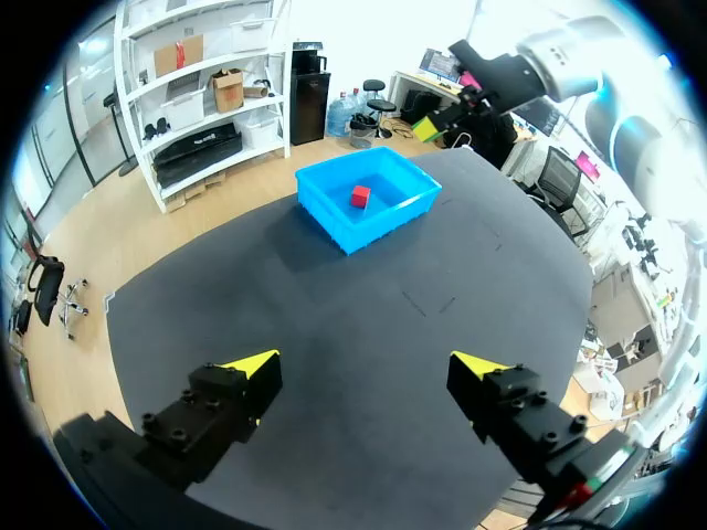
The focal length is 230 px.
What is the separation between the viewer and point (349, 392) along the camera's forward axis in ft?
0.850

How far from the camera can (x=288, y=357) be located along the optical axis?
10.70 inches

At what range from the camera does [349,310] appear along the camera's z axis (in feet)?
1.057

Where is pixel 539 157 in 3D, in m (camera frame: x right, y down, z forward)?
(2.029, -1.305, 1.878)

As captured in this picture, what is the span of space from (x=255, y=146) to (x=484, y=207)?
167.2 cm

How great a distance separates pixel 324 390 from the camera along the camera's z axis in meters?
0.258

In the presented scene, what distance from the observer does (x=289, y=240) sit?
372 millimetres

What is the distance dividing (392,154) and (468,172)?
1.041 ft

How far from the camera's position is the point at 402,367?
0.948 ft

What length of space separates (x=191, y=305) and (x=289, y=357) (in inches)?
6.81

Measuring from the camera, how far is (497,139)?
145.3cm

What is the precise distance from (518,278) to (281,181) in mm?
1595

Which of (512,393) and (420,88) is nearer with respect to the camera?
(512,393)

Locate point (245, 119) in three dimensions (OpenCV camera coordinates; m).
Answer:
(-0.919, -1.168, 1.354)

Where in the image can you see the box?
(380, 229)

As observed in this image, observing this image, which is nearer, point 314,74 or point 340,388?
point 340,388

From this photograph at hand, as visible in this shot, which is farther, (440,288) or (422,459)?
(440,288)

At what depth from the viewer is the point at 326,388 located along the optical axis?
26.0 centimetres
